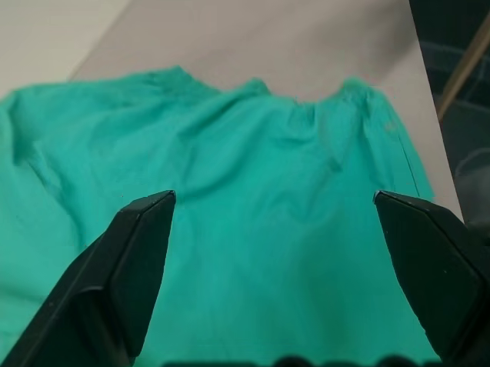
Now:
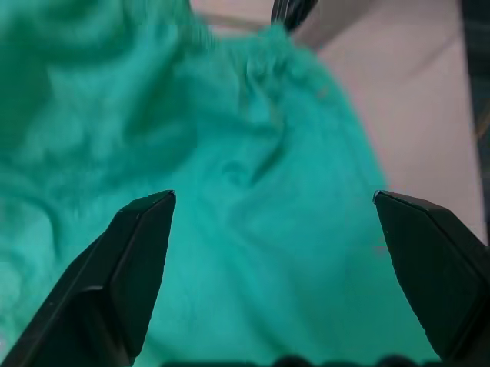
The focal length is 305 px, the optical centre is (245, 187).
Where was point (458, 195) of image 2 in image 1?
hidden
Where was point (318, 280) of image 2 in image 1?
[324, 329]
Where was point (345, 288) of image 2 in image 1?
[353, 335]
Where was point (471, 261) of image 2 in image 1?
on the gripper
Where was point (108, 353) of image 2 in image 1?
on the gripper
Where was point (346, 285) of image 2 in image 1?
[354, 332]
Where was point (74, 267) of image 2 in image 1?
on the gripper
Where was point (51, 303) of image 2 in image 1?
on the gripper
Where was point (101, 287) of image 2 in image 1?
on the gripper
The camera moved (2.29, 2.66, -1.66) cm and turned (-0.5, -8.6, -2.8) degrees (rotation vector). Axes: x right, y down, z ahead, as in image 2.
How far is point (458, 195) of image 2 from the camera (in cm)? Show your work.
Match in image 1: hidden, so can't triangulate
Depth by eye ≈ 19.6 cm
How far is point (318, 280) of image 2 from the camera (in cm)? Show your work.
Match in image 1: (324, 329)
Lens distortion: small
Without the rotation = (324, 329) rotated by (0.5, 8.6, 2.8) degrees = (367, 338)
Parallax in y = 338 − 280 = 58 px
Pixels from centre = 338 − 187 = 151 px
Depth = (focal length × move down − pixels from centre × move ahead) / parallax = (305 × 2.66 − 151 × (-1.66)) / 58 = (811.3 − (-250.66)) / 58 = 1061.96 / 58 = 18.3 cm
